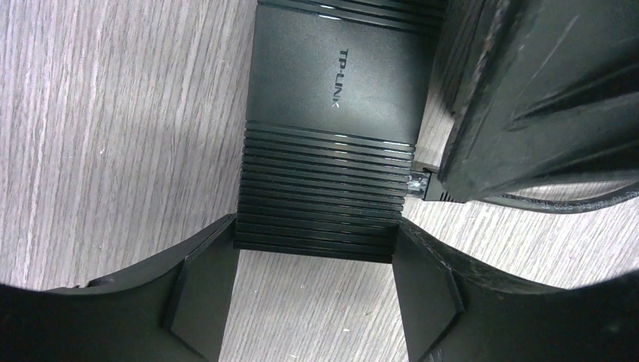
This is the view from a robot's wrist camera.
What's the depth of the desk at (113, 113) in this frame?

13.5 centimeters

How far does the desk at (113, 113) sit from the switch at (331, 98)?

9.3 centimeters

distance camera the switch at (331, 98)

11.7 centimeters

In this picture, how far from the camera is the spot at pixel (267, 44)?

11.2 centimeters

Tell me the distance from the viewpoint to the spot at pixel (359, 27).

11.1 centimeters

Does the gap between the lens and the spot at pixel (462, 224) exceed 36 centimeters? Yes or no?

no

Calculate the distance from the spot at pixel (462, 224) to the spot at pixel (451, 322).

9.6 centimeters

